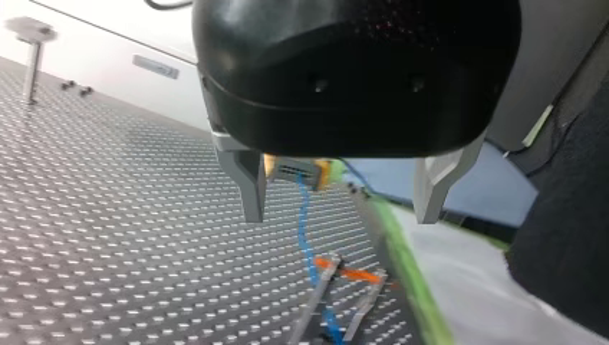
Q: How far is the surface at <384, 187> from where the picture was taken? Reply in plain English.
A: 91.5 centimeters or so.
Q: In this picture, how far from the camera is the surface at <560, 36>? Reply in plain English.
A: It's 115.2 centimeters away.
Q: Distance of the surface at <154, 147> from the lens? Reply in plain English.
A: It's 65.0 centimeters away.
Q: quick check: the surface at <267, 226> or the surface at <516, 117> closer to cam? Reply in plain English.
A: The surface at <267, 226> is closest.
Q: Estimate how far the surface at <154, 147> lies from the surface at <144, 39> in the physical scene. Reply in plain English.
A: About 63.2 centimeters, straight-line.
